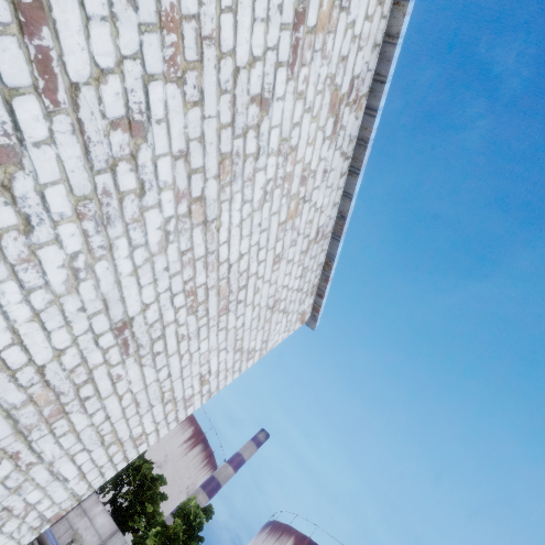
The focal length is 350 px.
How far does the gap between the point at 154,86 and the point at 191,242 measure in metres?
2.21

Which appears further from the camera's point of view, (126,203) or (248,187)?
(248,187)

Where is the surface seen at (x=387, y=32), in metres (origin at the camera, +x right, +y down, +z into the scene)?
(2.01, -4.19, 6.40)

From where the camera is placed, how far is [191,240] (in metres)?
5.44

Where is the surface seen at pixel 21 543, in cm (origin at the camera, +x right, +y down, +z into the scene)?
(-450, 486, 611)

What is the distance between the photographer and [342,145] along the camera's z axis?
7.33 m

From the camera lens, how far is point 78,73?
3.30m

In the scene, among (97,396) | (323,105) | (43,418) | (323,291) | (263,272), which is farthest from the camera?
(323,291)

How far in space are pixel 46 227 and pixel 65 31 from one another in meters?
1.80

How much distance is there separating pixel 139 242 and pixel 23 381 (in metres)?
2.29

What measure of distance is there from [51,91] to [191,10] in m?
1.65

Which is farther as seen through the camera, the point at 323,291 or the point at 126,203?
the point at 323,291

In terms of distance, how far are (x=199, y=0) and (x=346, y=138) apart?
415cm

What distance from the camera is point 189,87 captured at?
13.7ft

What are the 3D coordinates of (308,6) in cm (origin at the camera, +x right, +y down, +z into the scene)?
(48, -352, 487)

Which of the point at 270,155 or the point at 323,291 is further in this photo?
the point at 323,291

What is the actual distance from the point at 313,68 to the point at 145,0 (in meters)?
2.84

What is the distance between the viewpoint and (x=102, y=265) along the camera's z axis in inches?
177

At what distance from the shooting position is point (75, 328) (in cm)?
466

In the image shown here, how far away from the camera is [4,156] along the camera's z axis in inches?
125

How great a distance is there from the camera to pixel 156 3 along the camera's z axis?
3495 mm

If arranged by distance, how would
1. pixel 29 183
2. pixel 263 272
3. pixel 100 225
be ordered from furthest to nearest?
pixel 263 272 → pixel 100 225 → pixel 29 183

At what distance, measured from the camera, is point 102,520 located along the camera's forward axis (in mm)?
20556
